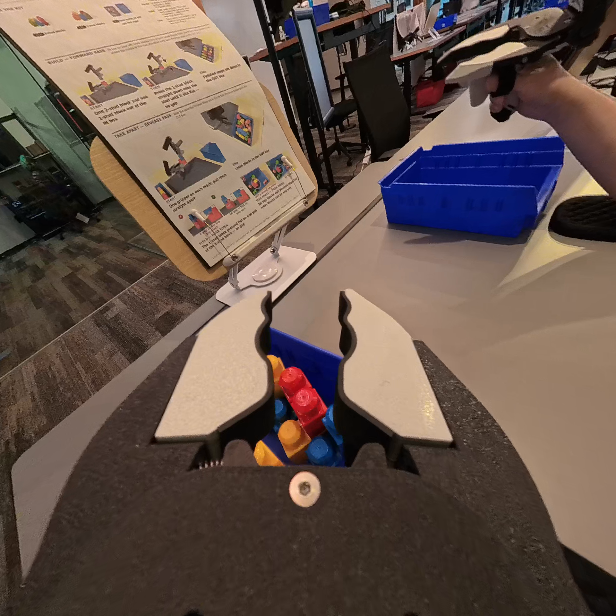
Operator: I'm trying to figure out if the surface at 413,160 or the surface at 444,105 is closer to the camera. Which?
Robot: the surface at 413,160
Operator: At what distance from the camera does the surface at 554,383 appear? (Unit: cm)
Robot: 30 cm
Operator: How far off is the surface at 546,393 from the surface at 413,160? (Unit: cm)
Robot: 60 cm
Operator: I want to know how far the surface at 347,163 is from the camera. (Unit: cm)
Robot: 311 cm
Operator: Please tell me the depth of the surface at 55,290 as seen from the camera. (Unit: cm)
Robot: 297 cm
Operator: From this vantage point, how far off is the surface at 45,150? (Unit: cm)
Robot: 441 cm
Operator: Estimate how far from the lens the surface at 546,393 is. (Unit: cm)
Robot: 30 cm
